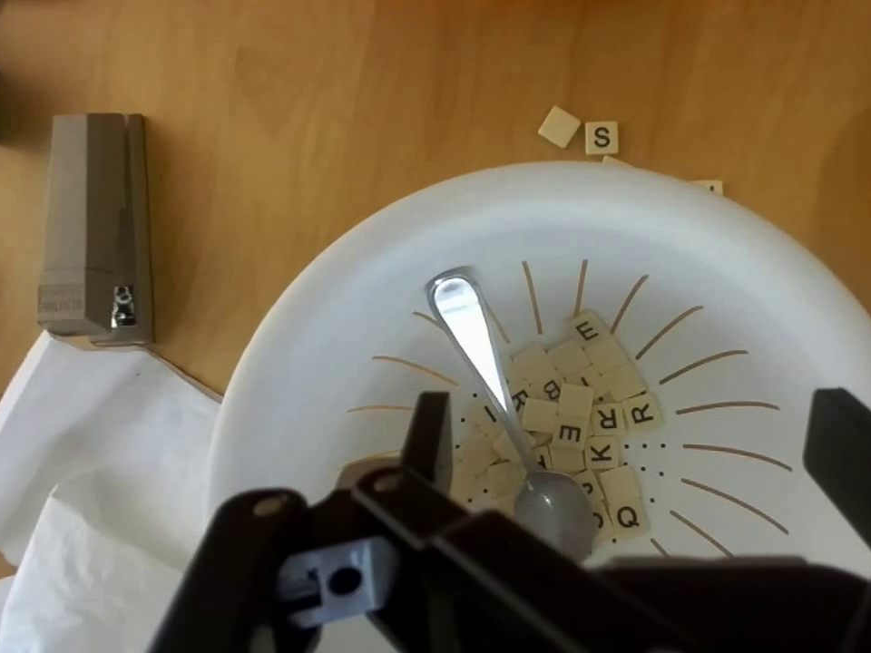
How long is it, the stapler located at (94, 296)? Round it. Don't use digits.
Thirteen centimetres.
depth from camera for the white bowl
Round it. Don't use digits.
Twenty-five centimetres.
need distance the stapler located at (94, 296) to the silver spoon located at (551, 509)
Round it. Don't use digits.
Twenty-eight centimetres.
